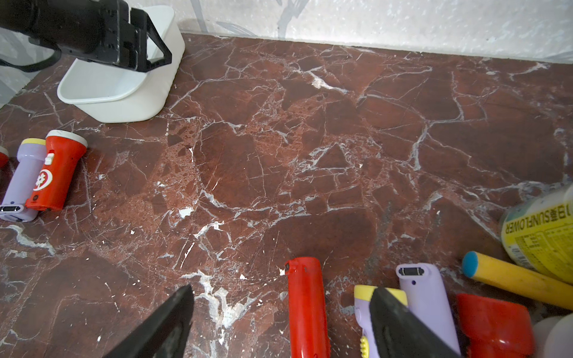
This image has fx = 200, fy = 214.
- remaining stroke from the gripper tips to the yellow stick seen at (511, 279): 6.9 cm
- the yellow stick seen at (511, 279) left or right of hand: right
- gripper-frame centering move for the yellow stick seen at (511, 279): 21.6 cm to the right, then 7.3 cm down
